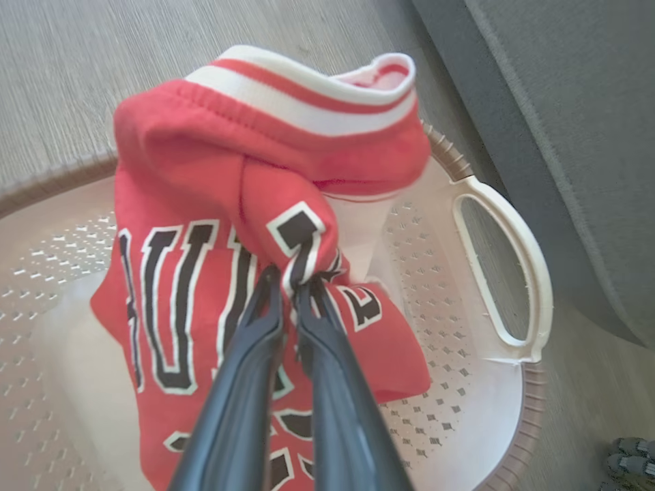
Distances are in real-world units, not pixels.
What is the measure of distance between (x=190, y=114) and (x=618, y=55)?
0.27 meters

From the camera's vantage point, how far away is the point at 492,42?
273mm

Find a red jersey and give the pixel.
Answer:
[248,157]

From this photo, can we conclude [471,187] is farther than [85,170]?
Yes

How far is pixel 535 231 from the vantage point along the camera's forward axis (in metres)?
0.33

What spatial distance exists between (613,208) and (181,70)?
38.2 cm

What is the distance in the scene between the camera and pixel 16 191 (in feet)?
0.42

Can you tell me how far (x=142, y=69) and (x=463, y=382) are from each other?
37.3 centimetres

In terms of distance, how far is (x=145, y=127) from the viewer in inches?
3.29

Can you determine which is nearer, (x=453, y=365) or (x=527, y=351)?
(x=527, y=351)

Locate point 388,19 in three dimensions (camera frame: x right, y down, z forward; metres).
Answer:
(0.072, -0.269, 0.394)

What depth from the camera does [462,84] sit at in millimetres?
327

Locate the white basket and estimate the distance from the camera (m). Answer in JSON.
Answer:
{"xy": [507, 273], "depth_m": 0.394}

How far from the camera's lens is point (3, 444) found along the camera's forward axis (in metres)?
0.15

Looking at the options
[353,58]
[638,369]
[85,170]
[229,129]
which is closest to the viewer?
[229,129]

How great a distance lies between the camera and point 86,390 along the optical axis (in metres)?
0.20

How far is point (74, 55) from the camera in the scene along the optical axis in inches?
11.00

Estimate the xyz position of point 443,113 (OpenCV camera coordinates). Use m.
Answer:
(0.134, -0.153, 0.394)

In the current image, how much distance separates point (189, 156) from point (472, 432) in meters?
0.21
